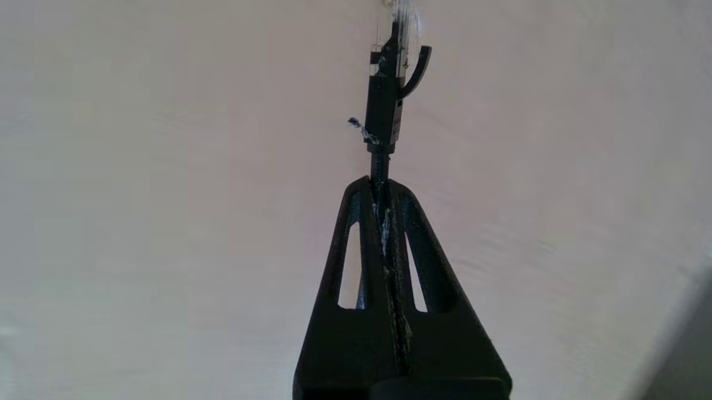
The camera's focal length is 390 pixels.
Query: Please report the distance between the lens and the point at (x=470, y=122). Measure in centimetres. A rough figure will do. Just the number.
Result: 17
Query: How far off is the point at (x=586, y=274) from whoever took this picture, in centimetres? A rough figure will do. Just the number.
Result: 18
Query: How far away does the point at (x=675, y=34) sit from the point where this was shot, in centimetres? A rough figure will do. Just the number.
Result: 15
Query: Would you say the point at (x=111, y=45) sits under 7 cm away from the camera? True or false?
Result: False
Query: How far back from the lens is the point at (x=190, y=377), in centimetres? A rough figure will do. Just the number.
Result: 21
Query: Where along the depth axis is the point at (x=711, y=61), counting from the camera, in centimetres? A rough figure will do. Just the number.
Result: 15
